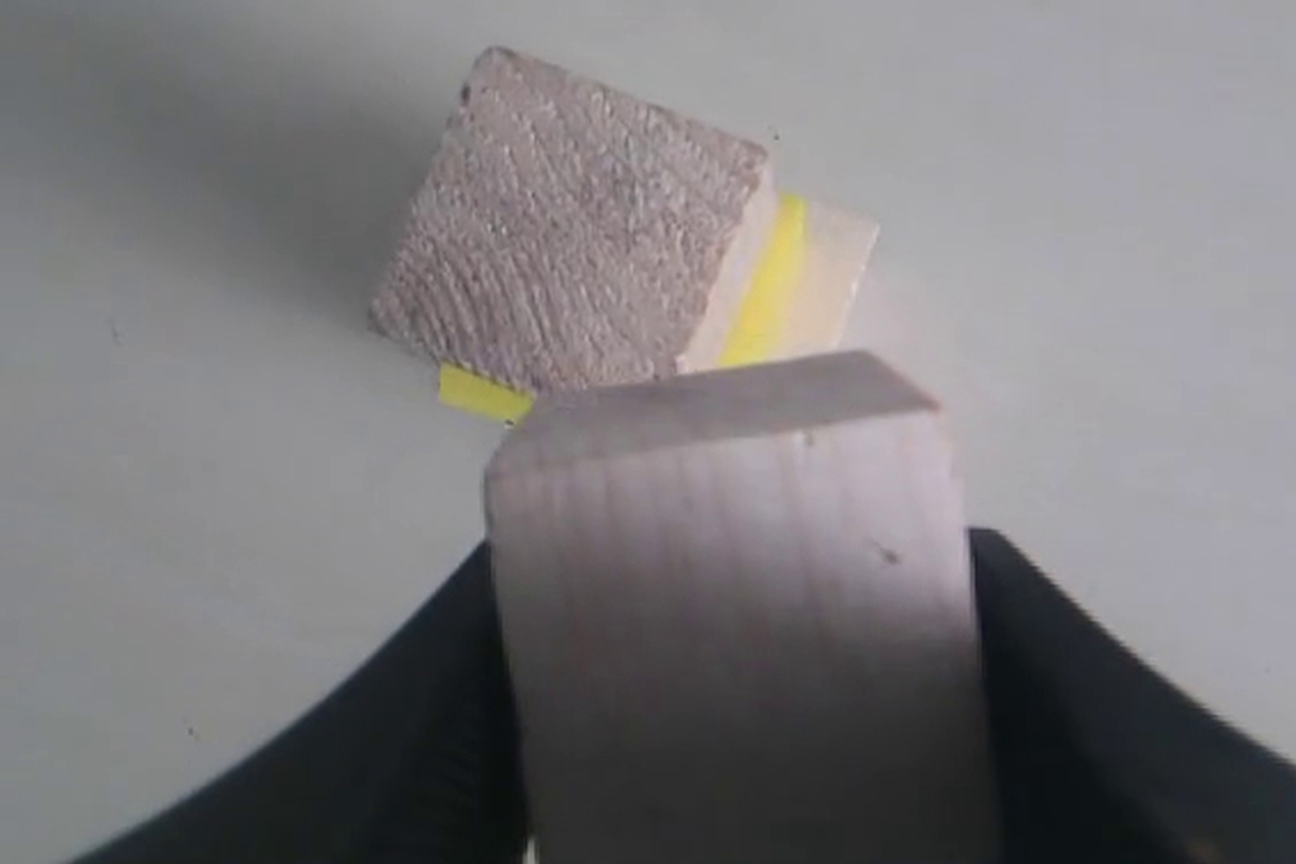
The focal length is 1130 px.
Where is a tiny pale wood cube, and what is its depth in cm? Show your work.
Pixel: (588, 230)
Endpoints: (523, 391), (637, 98)
Span in the image = sqrt((637 - 523)^2 + (391 - 98)^2) = 314 px
Actual span ≈ 5.0 cm
Distance from the camera = focal length * actual span / span in the image = 1130 * 5.0 / 314 = 18.0 cm
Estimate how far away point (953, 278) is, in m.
0.363
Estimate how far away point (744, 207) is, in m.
0.176
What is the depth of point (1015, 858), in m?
0.063
